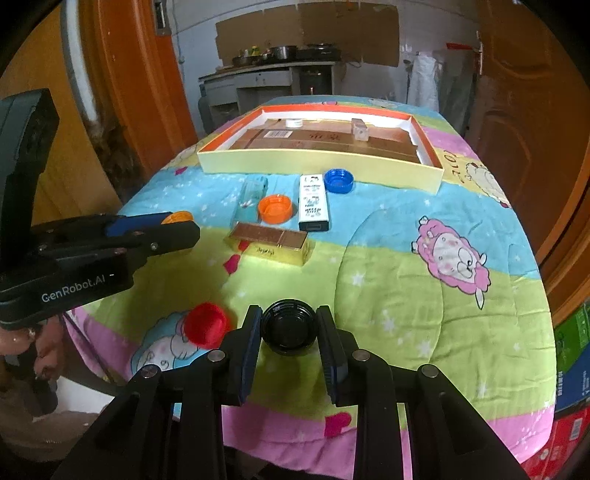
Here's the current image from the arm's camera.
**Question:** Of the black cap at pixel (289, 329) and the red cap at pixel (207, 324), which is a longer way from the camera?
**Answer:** the red cap

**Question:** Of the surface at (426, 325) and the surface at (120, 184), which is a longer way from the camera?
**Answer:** the surface at (120, 184)

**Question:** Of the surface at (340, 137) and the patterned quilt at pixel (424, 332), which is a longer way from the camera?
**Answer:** the surface at (340, 137)

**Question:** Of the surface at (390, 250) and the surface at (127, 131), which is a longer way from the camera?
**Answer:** the surface at (127, 131)

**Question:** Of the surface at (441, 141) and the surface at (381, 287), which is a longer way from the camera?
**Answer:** the surface at (441, 141)

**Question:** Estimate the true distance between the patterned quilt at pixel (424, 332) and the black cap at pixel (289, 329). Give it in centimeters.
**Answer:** 8.8 cm

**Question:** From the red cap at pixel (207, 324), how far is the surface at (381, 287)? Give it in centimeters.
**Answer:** 12.1 cm

